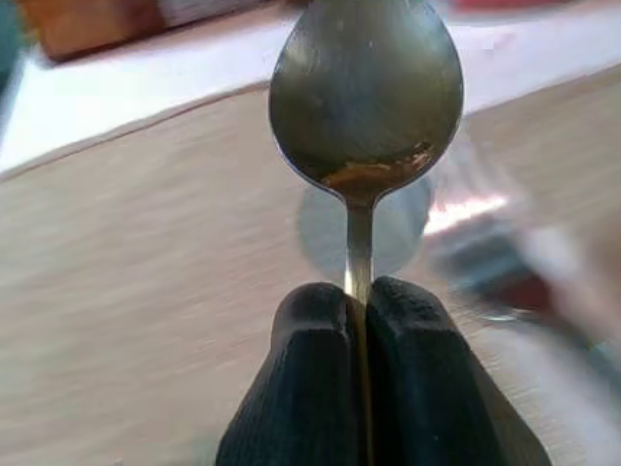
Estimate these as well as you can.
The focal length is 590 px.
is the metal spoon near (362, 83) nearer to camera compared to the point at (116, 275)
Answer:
yes
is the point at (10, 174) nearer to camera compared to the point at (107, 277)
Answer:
no
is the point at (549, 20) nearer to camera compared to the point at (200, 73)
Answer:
yes
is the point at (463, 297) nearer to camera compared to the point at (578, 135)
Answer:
yes
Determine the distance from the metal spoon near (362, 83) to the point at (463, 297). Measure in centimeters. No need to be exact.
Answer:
Looks like 7 centimeters.
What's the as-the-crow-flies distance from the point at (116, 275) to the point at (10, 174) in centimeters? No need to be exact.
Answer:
My estimate is 12 centimeters.
